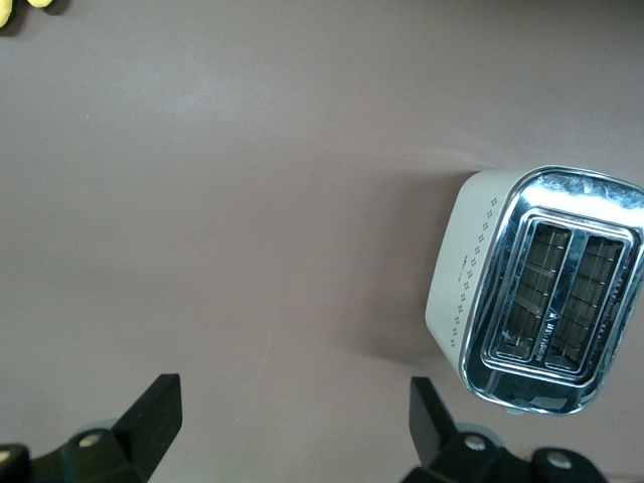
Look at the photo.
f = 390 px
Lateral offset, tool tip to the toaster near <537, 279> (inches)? Around 9.1 in right.
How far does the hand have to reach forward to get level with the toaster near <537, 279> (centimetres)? Still 23.2 cm.
